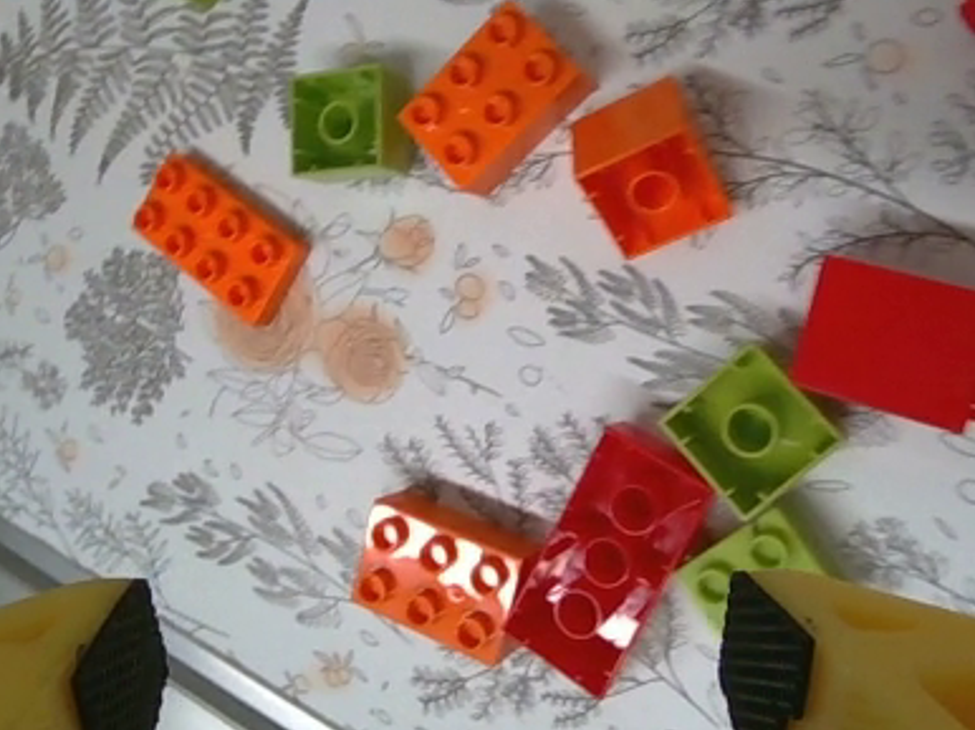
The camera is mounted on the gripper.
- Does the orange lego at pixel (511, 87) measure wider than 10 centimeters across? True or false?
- false
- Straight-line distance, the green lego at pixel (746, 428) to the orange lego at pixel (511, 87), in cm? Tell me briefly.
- approx 11.1 centimeters
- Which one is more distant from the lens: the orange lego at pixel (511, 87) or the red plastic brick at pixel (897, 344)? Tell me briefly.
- I think the orange lego.
